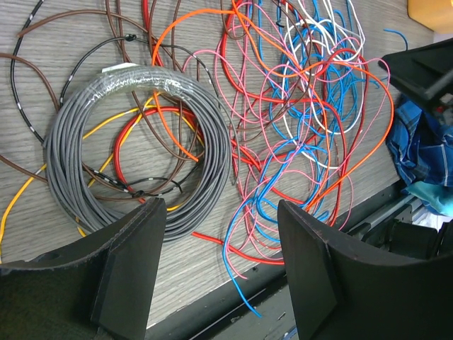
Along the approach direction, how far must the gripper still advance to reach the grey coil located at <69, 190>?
0.6cm
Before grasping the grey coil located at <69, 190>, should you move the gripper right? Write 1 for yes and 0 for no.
0
